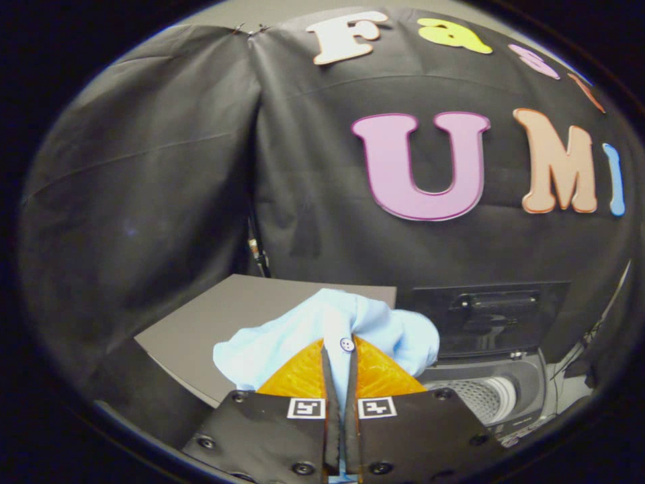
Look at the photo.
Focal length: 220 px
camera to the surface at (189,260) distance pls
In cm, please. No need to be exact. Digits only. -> 45
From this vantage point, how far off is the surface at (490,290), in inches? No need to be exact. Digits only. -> 11
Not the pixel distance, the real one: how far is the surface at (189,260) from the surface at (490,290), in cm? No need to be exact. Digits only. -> 62
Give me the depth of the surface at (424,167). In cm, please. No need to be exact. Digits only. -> 44
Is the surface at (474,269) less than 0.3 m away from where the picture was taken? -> No.
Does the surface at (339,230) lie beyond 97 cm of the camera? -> No.
